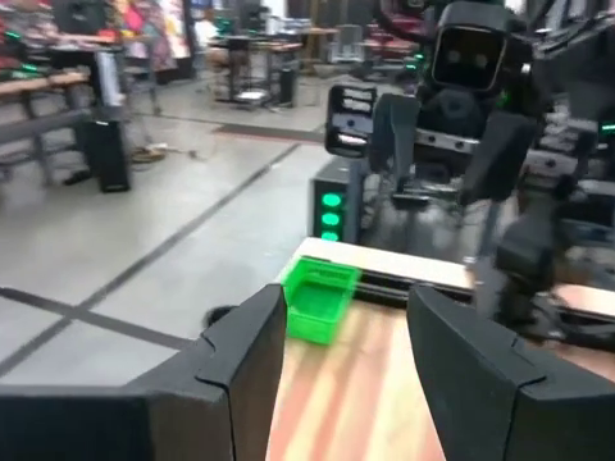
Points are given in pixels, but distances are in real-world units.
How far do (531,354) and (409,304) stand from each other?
3.8cm

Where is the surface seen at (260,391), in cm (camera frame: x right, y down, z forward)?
(-0.9, 2.9, 7.5)

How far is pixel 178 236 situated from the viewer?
274.1 centimetres

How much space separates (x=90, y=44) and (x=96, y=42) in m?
0.094

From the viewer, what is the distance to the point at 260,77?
579.1 cm

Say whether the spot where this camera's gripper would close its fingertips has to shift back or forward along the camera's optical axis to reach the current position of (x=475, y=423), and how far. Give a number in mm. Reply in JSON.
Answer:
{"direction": "back", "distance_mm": 37}

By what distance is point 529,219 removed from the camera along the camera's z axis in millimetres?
601

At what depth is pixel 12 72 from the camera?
123.01 inches

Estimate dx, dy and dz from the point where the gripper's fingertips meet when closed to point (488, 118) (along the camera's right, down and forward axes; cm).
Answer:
(11.6, -9.9, 18.1)

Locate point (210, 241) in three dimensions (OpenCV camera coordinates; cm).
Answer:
(-62.0, 7.0, 267.5)

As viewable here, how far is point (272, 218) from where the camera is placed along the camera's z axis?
117.98 inches

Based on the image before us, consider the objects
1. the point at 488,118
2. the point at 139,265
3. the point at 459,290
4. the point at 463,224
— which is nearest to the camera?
the point at 488,118

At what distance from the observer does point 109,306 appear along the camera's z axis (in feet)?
6.737

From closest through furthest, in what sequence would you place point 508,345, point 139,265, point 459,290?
1. point 508,345
2. point 459,290
3. point 139,265

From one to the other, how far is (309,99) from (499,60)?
595.3cm

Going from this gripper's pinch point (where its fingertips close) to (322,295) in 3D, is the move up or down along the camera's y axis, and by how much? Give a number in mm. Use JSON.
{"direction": "down", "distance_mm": 92}

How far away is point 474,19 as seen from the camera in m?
0.272

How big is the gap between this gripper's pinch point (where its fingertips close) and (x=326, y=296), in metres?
0.616

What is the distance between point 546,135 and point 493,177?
0.051m

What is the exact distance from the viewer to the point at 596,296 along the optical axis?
0.720m

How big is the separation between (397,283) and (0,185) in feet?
12.568

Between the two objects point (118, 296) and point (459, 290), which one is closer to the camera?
point (459, 290)

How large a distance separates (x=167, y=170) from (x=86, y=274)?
1.737 metres

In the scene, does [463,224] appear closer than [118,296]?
No

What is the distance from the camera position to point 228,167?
12.929 ft

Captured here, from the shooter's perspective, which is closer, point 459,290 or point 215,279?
point 459,290

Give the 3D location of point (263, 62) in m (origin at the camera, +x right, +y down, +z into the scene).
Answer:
(-0.606, -2.316, 5.721)
